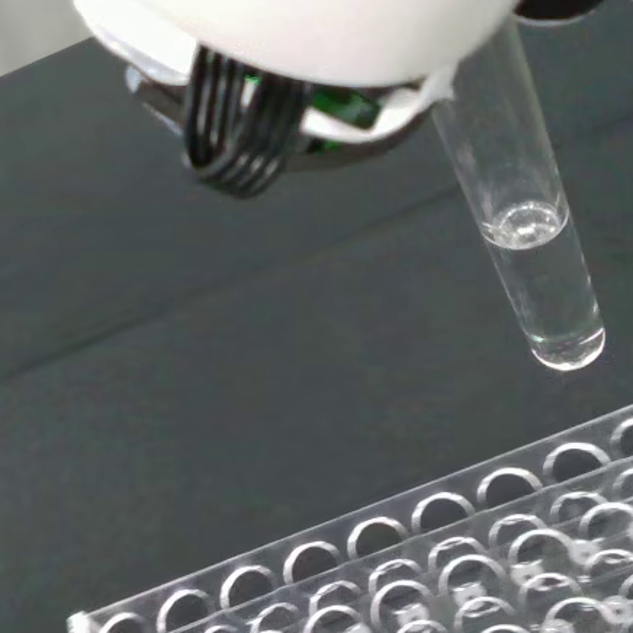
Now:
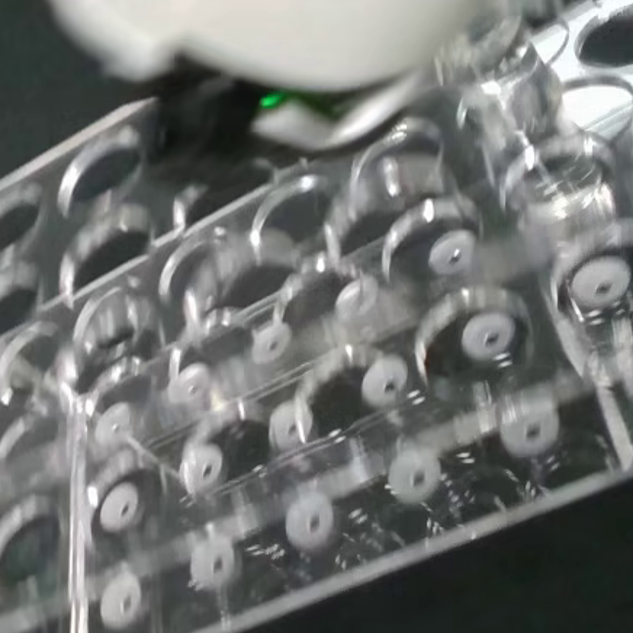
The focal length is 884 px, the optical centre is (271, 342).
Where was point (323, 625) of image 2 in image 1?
out of view
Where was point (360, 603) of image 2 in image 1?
out of view
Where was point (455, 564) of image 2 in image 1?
out of view
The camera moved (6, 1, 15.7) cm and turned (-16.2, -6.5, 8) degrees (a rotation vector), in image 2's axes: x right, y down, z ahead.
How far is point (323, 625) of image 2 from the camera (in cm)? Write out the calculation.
In image 1: out of view, so can't triangulate
Depth by eye ≈ 19.5 cm
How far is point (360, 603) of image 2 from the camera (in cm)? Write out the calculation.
In image 1: out of view, so can't triangulate
Depth by eye ≈ 19.3 cm
